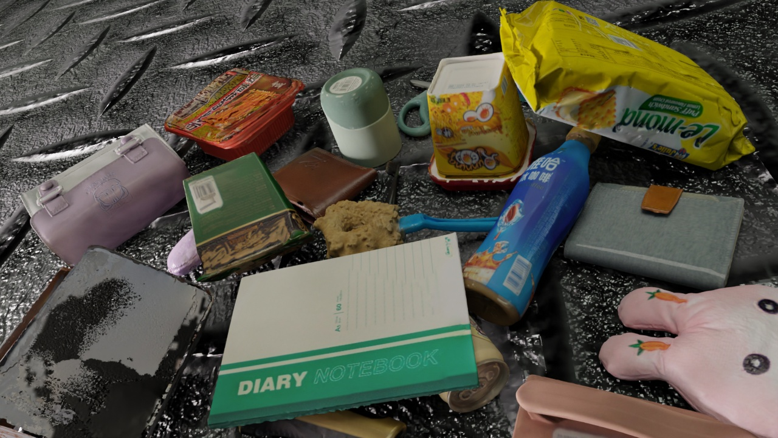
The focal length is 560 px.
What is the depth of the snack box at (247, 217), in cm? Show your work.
Opposite edges: (199, 278), (311, 234)
Real size ≈ 12.7 cm
Apparent size = √((311 − 199)² + (278 − 234)²) = 120 px
Depth = focal length × real size / apparent size = 560 × 12.7 / 120 = 59.3 cm
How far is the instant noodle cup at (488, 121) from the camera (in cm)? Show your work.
Opposite edges: (481, 54), (481, 190)
Real size ≈ 15.1 cm
Apparent size = 190 − 54 = 136 px
Depth = focal length × real size / apparent size = 560 × 15.1 / 136 = 62.2 cm
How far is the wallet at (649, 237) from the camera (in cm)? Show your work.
Opposite edges: (580, 214), (734, 251)
Real size ≈ 14.3 cm
Apparent size = √((734 − 580)² + (251 − 214)²) = 158 px
Depth = focal length × real size / apparent size = 560 × 14.3 / 158 = 50.7 cm
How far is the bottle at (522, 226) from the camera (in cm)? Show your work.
Opposite edges: (585, 130), (481, 318)
Real size ≈ 19.9 cm
Apparent size = √((585 − 481)² + (318 − 130)²) = 215 px
Depth = focal length × real size / apparent size = 560 × 19.9 / 215 = 51.8 cm
